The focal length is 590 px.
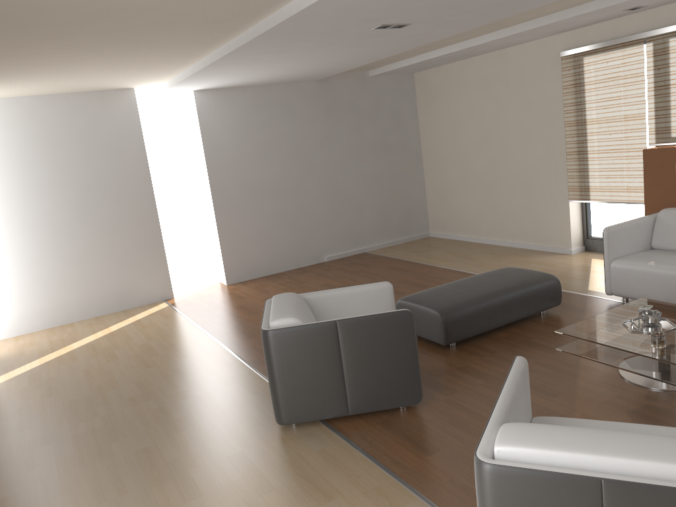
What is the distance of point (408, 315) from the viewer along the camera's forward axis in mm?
3469

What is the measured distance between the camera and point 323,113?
816 centimetres

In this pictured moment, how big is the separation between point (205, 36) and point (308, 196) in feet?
12.6

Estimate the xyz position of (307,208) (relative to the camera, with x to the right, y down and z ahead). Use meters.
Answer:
(-0.42, -0.62, 8.20)

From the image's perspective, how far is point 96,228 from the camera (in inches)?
271

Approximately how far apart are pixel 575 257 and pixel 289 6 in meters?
4.58

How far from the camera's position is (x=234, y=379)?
4.48 metres

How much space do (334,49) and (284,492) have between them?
3986 millimetres

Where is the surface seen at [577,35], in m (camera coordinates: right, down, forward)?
(2.58, -2.34, 6.29)

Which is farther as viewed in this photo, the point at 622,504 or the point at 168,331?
the point at 168,331

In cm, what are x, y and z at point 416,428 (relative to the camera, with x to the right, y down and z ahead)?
(45, 101, 340)

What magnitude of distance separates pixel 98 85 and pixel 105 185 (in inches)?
46.0

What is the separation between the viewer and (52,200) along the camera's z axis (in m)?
6.62

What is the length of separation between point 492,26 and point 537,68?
1276mm

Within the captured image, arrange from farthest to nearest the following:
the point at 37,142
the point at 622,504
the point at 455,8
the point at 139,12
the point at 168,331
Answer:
1. the point at 37,142
2. the point at 168,331
3. the point at 455,8
4. the point at 139,12
5. the point at 622,504

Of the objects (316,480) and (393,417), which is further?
(393,417)

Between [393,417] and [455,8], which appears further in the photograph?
[455,8]

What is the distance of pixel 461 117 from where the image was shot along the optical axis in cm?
813

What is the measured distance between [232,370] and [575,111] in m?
4.65

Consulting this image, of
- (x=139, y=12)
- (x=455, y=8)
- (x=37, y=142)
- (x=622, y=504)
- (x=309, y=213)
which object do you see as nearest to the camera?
(x=622, y=504)

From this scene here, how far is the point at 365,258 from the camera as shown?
827 centimetres

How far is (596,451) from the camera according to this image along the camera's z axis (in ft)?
5.66

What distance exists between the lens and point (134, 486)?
10.4 feet
